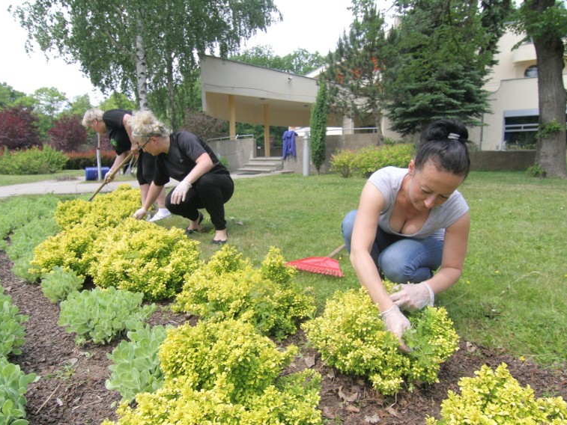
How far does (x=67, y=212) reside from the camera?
420 cm

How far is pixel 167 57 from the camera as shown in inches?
552

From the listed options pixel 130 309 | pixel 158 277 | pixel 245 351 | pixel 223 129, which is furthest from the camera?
pixel 223 129

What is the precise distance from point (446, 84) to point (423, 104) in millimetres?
1026

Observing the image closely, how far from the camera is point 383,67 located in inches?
539

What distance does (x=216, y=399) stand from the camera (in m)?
1.17

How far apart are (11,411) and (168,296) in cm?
127

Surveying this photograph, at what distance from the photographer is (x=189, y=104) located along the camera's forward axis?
60.8 ft

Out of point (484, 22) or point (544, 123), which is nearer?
point (544, 123)

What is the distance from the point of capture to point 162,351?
4.53 ft

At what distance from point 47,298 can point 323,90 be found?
474 inches

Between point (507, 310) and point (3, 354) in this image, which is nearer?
point (3, 354)

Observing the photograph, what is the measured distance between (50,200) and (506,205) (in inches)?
289

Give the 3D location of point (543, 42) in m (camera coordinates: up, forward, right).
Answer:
(4.40, 9.70, 6.71)

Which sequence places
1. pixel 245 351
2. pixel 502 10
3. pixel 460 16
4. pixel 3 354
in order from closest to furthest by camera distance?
pixel 245 351, pixel 3 354, pixel 460 16, pixel 502 10

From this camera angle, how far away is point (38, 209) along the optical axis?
17.2 feet

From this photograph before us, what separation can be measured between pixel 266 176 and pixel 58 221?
945cm

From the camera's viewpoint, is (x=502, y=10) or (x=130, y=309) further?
(x=502, y=10)

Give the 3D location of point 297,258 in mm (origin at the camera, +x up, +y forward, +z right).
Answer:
(-425, 3485, 132)

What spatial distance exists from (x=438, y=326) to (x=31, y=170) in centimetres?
1923

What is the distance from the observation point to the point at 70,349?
1.95m

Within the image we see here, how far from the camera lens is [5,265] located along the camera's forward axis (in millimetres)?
3365

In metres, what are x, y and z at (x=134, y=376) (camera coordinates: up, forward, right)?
(-0.62, 1.43, -0.56)
